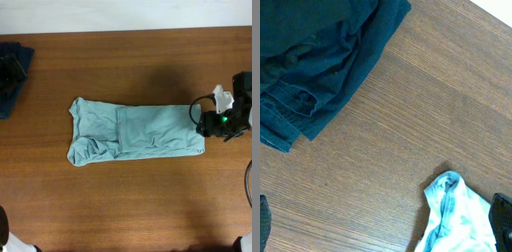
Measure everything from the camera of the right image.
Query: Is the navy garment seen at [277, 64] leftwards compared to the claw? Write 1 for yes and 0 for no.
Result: 1
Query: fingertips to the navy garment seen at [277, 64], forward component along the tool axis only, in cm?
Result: About 18.4 cm
